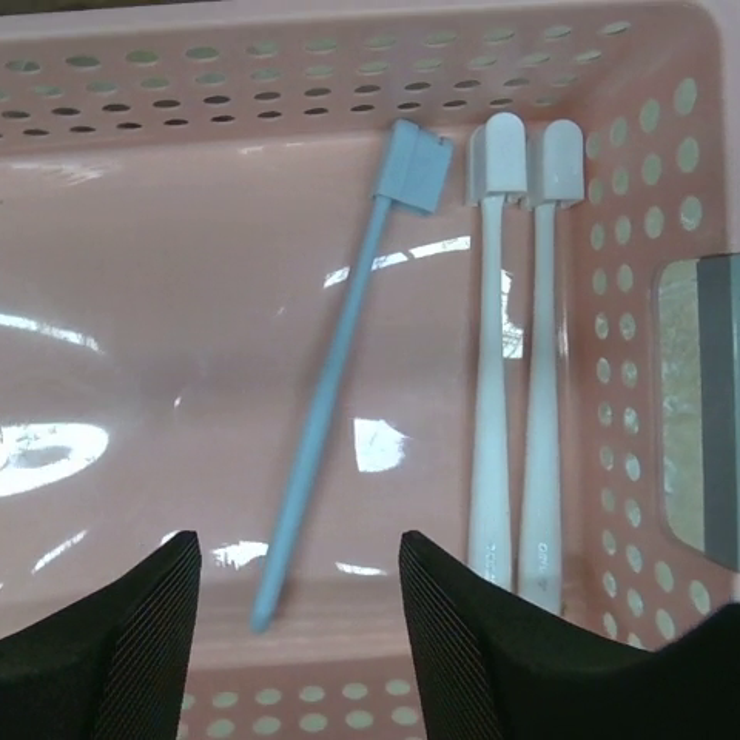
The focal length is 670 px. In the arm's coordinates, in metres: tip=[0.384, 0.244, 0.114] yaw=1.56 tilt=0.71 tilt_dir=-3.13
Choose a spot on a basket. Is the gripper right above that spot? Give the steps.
Basket: pixel (6, 227)
Where the gripper would land: (305, 475)
Offset right in the picture ≈ -0.104 m
Offset up in the picture ≈ 0.087 m
Picture right, in the arm's axes = (cos(yaw), sin(yaw)) = (cos(1.56), sin(1.56)) = (0.011, 1.000)
Picture up, in the arm's axes = (-sin(yaw), cos(yaw)) = (-1.000, 0.011)
Move = offset right × picture right + offset up × picture up = -0.104 × (0.011, 1.000) + 0.087 × (-1.000, 0.011) = (-0.088, -0.103) m
Target = tip + move = (0.384, 0.244) + (-0.088, -0.103) = (0.296, 0.141) m
Distance to move = √((-0.088)² + (-0.103)²) = 0.135 m
Lined up (within 0.02 m)? 0.135 ≥ 0.02, so no
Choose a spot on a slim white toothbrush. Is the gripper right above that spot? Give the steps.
Slim white toothbrush: pixel (560, 145)
Where the gripper would land: (305, 475)
Offset right in the picture ≈ 0.085 m
Offset up in the picture ≈ 0.110 m
Picture right, in the arm's axes = (cos(yaw), sin(yaw)) = (cos(1.56), sin(1.56)) = (0.011, 1.000)
Picture up, in the arm's axes = (-sin(yaw), cos(yaw)) = (-1.000, 0.011)
Move = offset right × picture right + offset up × picture up = 0.085 × (0.011, 1.000) + 0.110 × (-1.000, 0.011) = (-0.109, 0.086) m
Target = tip + move = (0.384, 0.244) + (-0.109, 0.086) = (0.275, 0.330) m
Distance to move = √((-0.109)² + 0.086²) = 0.139 m
Lined up (within 0.02 m)? 0.139 ≥ 0.02, so no
